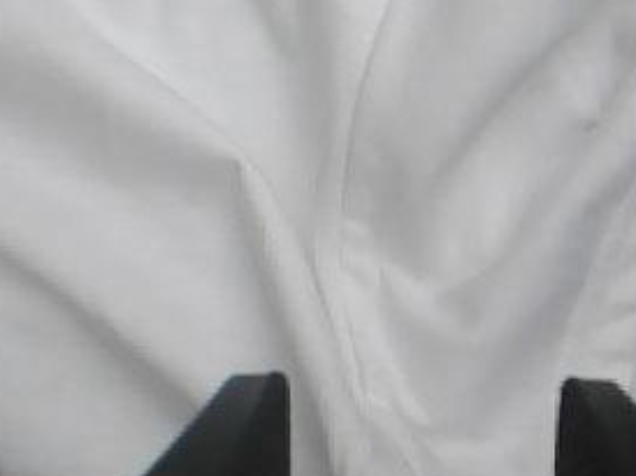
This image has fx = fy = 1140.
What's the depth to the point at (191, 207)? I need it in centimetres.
about 33.8 centimetres

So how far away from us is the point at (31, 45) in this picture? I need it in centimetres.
about 34.8 centimetres

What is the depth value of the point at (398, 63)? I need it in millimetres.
about 325 millimetres

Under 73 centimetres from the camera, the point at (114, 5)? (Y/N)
Y

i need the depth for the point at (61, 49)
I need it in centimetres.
about 34.7 centimetres

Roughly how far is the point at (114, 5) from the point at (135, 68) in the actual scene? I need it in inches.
about 0.8 inches

